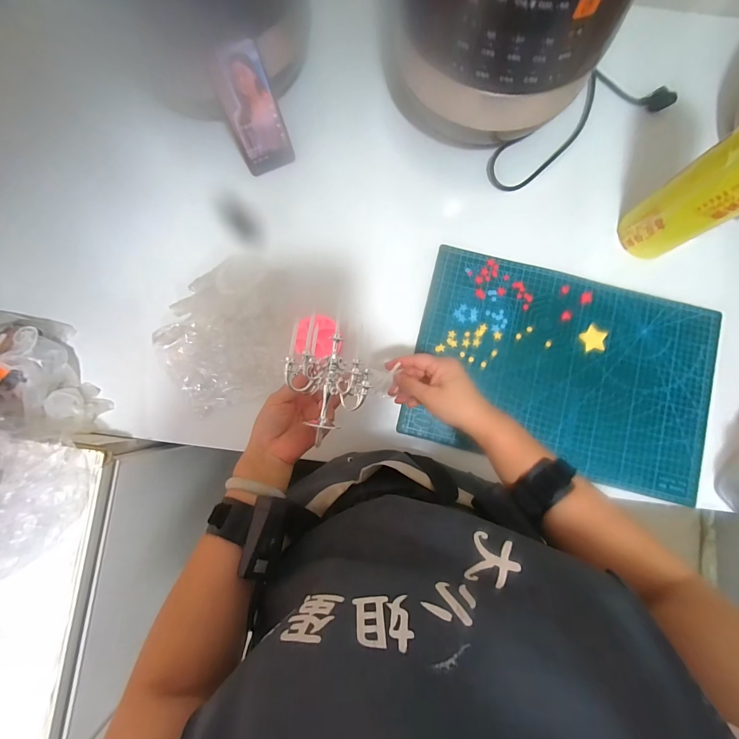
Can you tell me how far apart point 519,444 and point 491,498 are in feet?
0.202

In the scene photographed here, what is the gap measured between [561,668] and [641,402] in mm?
492

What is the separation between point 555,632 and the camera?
0.617ft

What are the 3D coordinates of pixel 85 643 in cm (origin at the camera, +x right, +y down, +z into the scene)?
(-35.9, 34.7, 44.5)

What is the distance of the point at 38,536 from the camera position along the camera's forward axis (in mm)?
395

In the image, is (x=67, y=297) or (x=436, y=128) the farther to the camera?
(x=436, y=128)

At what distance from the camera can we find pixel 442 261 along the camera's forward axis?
0.556m

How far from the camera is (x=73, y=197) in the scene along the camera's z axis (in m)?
0.531

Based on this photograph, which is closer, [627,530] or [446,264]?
[627,530]

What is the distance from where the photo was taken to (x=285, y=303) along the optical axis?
1.745 ft

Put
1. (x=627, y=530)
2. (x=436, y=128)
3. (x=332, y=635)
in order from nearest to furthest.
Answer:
1. (x=332, y=635)
2. (x=627, y=530)
3. (x=436, y=128)

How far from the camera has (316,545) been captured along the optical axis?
13.09 inches

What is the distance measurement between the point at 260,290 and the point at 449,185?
43.3cm

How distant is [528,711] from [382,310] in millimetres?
668

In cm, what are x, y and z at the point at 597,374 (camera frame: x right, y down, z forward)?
(35.1, 0.7, 54.1)

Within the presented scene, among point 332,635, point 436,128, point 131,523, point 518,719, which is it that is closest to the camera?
point 518,719

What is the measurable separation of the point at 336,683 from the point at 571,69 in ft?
2.105

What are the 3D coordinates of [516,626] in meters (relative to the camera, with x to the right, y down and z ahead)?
(0.082, 0.143, 0.197)

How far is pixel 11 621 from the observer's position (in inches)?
16.35

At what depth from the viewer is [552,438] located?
1.722 ft

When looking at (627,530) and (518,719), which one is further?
(627,530)

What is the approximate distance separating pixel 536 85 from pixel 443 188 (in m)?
0.258

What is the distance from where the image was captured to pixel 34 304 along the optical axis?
0.537m
